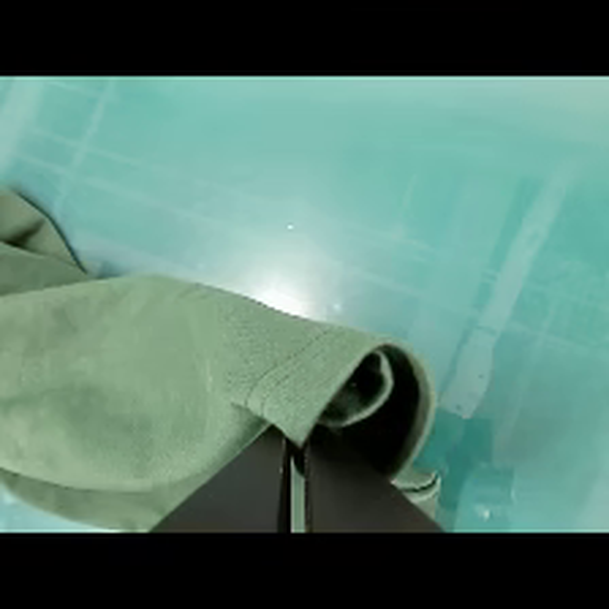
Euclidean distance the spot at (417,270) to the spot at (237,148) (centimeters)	16
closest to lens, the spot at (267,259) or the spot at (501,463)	spot at (501,463)
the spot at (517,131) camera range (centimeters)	41
